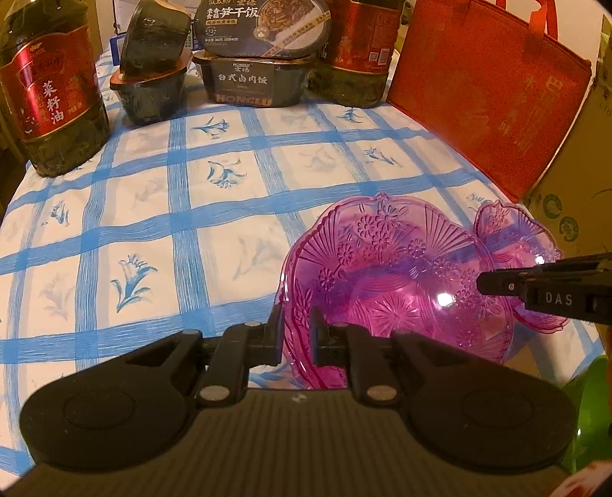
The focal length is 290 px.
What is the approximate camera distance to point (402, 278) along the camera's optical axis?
9.33 inches

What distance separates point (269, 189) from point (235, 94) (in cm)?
21.4

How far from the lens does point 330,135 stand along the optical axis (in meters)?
0.40

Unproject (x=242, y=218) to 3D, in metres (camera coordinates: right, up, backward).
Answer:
(-0.057, 0.025, -0.288)

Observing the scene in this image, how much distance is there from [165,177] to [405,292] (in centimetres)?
29.2

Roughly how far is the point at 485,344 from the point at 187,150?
39.6 cm

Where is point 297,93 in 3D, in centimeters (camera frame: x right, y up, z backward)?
(-0.1, 24.6, -42.5)

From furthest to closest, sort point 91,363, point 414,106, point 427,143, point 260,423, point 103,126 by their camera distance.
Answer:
point 414,106, point 427,143, point 103,126, point 91,363, point 260,423

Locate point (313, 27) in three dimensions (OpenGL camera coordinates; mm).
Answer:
(22, 320, -337)

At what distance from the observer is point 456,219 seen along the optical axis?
1.060 feet

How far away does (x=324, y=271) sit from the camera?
212mm

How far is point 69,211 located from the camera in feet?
0.88

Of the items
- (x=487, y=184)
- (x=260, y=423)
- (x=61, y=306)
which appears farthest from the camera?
(x=487, y=184)

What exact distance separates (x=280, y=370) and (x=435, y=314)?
5.40 inches

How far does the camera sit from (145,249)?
252 millimetres

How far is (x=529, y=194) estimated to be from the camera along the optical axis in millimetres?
368

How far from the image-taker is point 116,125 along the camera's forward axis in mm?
381

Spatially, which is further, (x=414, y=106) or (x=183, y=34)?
(x=414, y=106)

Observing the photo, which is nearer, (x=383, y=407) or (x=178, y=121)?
(x=383, y=407)

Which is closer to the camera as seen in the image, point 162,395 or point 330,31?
point 162,395

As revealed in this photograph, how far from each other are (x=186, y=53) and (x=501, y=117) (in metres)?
0.50

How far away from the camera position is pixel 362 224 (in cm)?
22.4

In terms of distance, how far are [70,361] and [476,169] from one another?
0.59 meters
